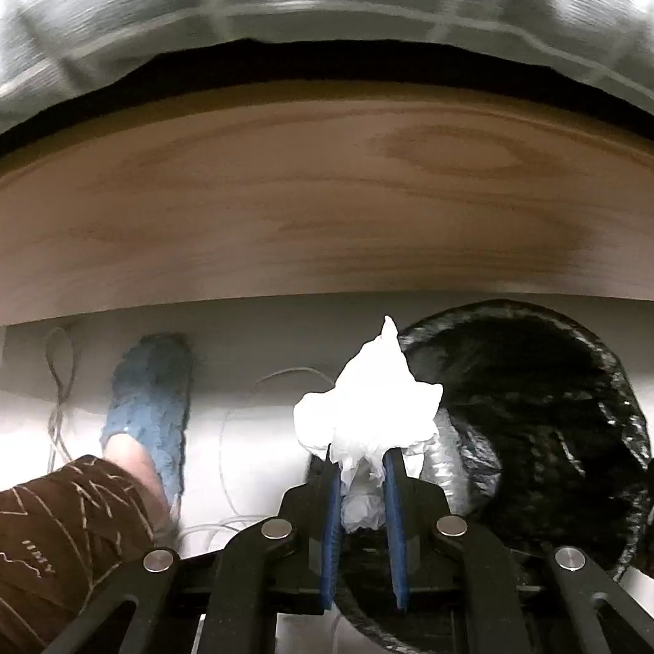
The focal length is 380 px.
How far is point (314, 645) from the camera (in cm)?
41.2
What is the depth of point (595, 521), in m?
0.278
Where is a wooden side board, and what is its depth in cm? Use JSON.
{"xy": [259, 189], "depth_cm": 14.2}
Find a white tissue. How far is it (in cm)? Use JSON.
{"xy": [376, 407], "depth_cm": 12.9}
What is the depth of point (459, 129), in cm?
11.3
